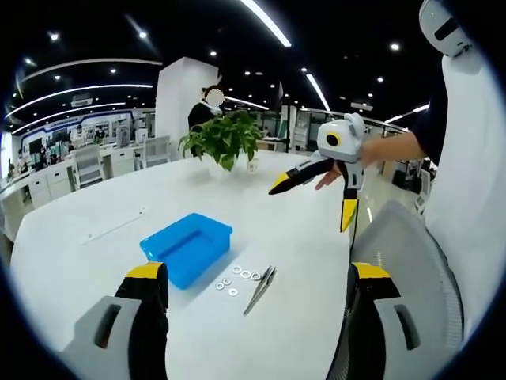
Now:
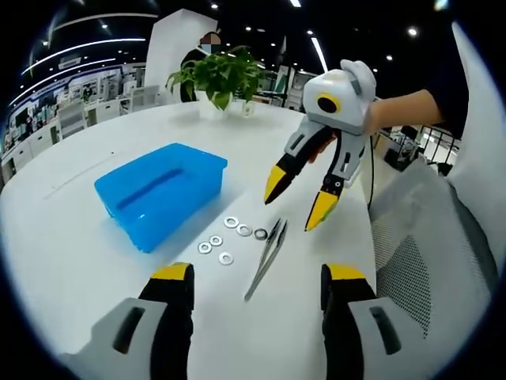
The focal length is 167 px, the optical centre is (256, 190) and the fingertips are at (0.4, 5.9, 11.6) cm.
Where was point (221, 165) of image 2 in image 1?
[229, 231]
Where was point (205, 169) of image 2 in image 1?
[217, 234]
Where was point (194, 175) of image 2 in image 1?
[210, 238]
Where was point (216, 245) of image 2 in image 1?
[227, 284]
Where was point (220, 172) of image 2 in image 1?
[228, 237]
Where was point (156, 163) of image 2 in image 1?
[182, 228]
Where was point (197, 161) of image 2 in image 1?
[211, 227]
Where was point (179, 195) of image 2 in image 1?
[202, 255]
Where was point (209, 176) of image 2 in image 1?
[221, 240]
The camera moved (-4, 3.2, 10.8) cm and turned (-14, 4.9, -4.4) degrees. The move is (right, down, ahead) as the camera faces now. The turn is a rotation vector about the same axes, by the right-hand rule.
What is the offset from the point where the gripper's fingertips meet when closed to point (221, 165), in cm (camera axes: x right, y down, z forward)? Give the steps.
Match in image 1: (229, 231)
Lens distortion: too large to triangulate
Depth by eye ≈ 22.7 cm
Right of the camera ≈ -4.8 cm
Down from the camera ≈ -3.6 cm
Offset = (right, down, depth) - fingertips = (-4.8, -3.6, 22.7) - (0.4, 5.9, 11.6) = (-5.2, -9.5, 11.1) cm
Would the fingertips close on that exact spot? no
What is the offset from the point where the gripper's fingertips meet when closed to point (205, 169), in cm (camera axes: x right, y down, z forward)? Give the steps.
Match in image 1: (217, 234)
Lens distortion: too large to triangulate
Depth by eye ≈ 25.5 cm
Right of the camera ≈ -8.0 cm
Down from the camera ≈ -3.4 cm
Offset = (right, down, depth) - fingertips = (-8.0, -3.4, 25.5) - (0.4, 5.9, 11.6) = (-8.4, -9.3, 13.9) cm
Would the fingertips close on that exact spot? no
